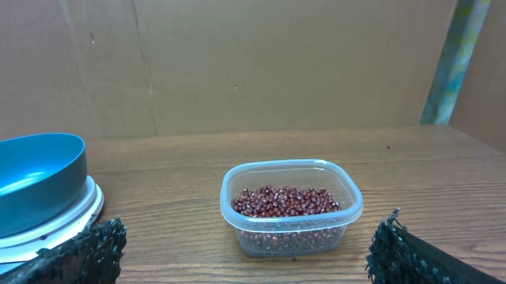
Query: If we only count the gripper's forward direction, how far is the scale located at column 48, row 235 from the fingertips (inches)? Digits only.
Result: 6.2
Query: What is the distance between the camera and the blue bowl located at column 43, row 158 (inches)? Digits only.
Result: 15.1
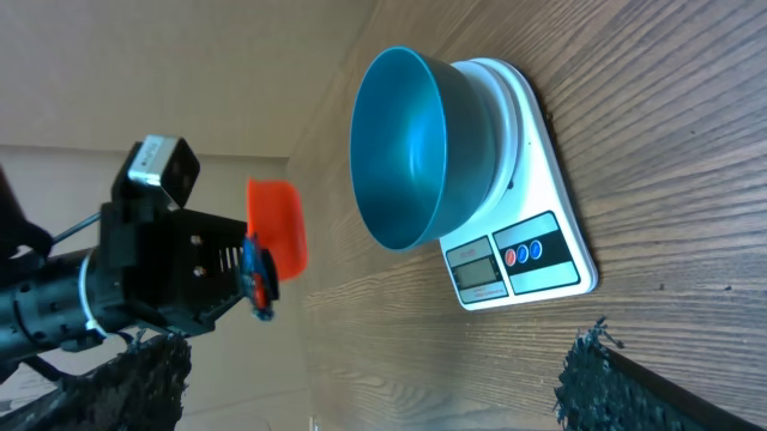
Query: If we only count the gripper's forward direction, how far is the scale located at column 518, row 258 from the fingertips (inches)? Digits only.
Result: 8.0
Query: What is the distance between the camera and the orange scoop located at column 276, row 216 (inches)? Digits only.
Result: 8.6
